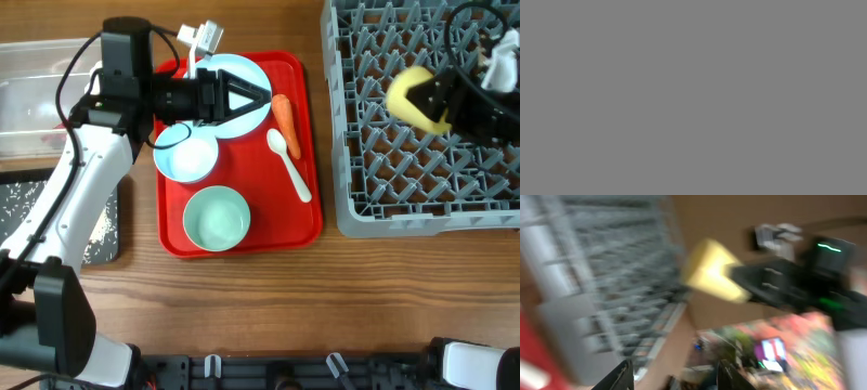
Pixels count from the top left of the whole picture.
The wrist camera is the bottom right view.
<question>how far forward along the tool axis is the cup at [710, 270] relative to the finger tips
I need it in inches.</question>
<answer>7.0</answer>
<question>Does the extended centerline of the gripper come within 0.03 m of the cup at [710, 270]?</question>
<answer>no</answer>
